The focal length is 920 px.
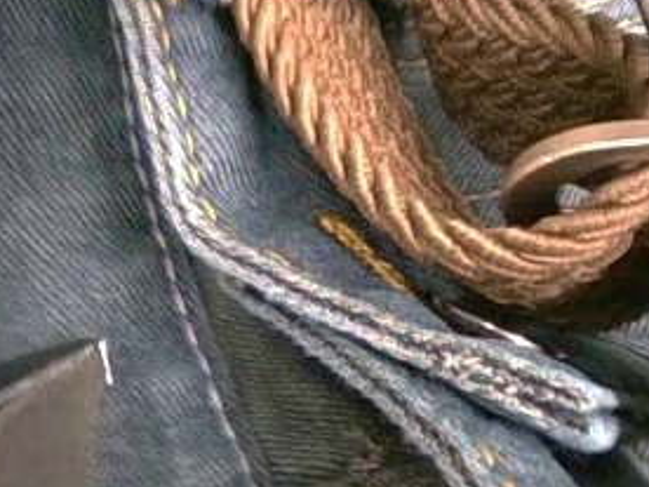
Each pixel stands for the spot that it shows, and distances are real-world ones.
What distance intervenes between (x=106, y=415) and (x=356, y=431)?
29mm

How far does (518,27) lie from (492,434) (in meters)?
0.04

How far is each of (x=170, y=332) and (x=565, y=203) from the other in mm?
49

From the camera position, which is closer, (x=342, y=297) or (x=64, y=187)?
(x=342, y=297)

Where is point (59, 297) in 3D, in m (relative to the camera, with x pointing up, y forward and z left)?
(-0.007, 0.113, 0.032)

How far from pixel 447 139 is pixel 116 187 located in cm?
4.2

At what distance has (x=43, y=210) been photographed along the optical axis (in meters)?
0.12

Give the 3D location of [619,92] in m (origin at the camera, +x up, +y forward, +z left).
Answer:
(0.015, 0.090, -0.029)

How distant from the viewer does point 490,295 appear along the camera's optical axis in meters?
0.09

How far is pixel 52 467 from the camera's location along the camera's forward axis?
8.2cm

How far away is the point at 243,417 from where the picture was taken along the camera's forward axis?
110 millimetres

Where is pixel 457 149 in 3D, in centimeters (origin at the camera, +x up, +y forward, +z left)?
(1.2, 11.8, -1.7)

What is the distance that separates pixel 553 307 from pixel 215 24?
0.165ft

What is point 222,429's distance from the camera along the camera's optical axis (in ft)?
0.36

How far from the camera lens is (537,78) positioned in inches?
3.85

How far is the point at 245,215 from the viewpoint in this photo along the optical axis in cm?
10.4

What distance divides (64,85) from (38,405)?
0.181 feet

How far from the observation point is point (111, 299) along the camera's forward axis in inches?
4.47

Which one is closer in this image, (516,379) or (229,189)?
(516,379)

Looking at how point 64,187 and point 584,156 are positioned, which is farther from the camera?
point 64,187

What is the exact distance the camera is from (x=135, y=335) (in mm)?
112
